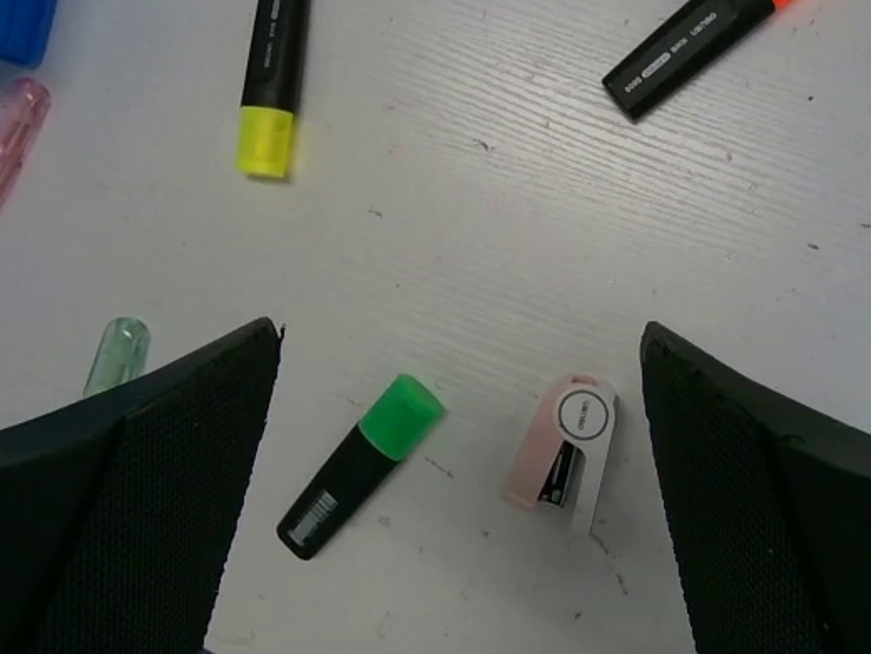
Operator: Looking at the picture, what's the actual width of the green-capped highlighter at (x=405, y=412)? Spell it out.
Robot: Three centimetres
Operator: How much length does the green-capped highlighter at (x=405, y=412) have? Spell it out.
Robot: Ten centimetres
